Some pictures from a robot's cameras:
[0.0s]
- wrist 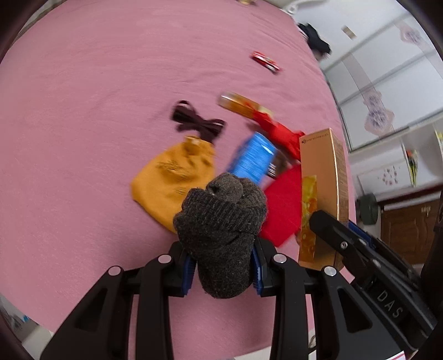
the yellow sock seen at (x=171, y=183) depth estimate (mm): 224
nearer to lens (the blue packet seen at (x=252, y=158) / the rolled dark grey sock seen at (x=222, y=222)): rolled dark grey sock
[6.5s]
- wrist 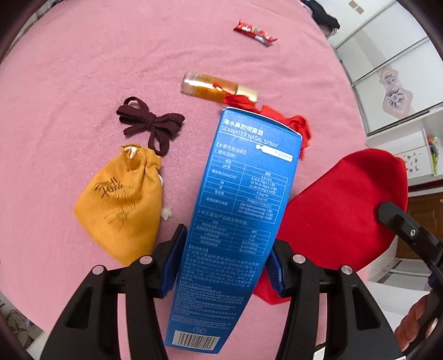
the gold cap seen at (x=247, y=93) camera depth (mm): 234
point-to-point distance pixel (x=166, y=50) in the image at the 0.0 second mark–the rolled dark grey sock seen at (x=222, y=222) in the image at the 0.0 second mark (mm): 435
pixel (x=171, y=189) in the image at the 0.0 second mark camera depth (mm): 223
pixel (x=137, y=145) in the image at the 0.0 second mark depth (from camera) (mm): 241
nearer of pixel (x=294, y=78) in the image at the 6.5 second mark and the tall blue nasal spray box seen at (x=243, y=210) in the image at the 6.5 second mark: tall blue nasal spray box seen at (x=243, y=210) in the image at the 6.5 second mark
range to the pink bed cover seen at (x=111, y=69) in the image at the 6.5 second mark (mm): 203
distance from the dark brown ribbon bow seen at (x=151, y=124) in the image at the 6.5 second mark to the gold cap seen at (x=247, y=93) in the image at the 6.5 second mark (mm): 149
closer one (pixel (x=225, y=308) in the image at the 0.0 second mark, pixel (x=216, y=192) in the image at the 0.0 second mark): pixel (x=216, y=192) in the image at the 0.0 second mark
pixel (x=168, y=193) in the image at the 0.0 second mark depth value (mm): 220
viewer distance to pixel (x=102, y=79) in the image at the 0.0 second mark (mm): 231
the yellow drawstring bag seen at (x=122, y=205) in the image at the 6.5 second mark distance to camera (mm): 164
